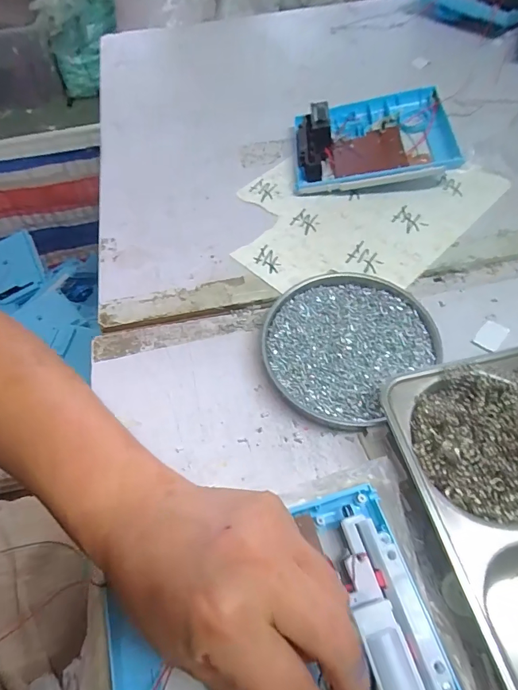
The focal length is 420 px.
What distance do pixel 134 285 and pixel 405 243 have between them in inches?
10.25

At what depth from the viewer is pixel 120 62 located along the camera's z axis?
0.622 meters

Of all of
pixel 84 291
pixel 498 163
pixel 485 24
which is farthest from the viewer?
pixel 84 291

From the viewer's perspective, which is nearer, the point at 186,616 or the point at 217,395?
the point at 186,616

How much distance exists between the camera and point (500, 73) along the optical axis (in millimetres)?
567

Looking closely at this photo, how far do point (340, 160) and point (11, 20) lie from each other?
1.949 m

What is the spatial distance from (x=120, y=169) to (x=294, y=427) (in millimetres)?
355

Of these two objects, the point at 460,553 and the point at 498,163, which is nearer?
the point at 460,553

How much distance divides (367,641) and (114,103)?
2.113 ft

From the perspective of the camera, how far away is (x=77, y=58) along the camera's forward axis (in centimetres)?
167.5

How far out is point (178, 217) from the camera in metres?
0.429

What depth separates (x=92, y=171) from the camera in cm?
106.0

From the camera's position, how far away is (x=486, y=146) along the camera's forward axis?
47.2 centimetres

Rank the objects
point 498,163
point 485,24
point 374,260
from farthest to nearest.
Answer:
point 485,24 > point 498,163 > point 374,260

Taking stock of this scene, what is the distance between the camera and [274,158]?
491 millimetres

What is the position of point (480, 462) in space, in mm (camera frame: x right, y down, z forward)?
(140, 75, 263)

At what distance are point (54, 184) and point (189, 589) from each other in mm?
1140

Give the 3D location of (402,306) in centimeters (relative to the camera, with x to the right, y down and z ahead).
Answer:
(12.1, -3.3, 35.1)

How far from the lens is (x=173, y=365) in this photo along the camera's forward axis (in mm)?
352

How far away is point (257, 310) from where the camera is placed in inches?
14.81

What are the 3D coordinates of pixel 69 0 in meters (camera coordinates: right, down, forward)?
(-0.729, -1.323, 1.600)

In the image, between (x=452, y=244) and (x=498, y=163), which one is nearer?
(x=452, y=244)

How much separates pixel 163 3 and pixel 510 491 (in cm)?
185.1
